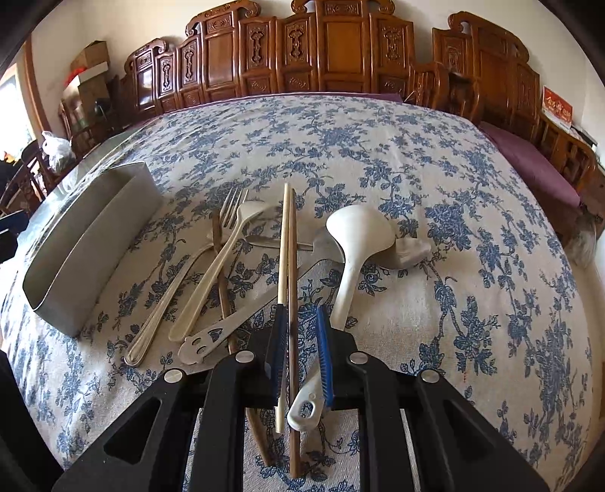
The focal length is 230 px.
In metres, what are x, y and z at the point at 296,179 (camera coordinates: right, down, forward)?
(-0.005, -0.081, 0.242)

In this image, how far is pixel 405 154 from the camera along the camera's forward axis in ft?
0.883

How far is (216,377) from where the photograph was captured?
65mm

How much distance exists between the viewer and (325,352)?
85mm

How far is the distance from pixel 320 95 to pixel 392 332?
57.8 cm

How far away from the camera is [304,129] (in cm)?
33.7

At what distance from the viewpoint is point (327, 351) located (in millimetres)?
85

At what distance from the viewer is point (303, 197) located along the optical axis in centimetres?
22.0

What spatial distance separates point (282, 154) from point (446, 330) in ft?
0.871

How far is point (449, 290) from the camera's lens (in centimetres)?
14.4

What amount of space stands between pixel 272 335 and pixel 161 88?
1850 mm

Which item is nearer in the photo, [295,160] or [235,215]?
[235,215]

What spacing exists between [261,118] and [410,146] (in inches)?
11.26

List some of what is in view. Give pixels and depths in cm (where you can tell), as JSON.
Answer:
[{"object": "brown chopstick", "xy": [292, 265], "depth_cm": 15.3}, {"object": "pale chopstick", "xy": [283, 242]}]

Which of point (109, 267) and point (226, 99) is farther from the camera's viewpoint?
point (226, 99)

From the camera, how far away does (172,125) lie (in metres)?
0.490

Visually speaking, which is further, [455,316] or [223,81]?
[223,81]

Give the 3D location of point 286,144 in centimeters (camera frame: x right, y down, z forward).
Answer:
(-2.0, -15.4, 29.7)
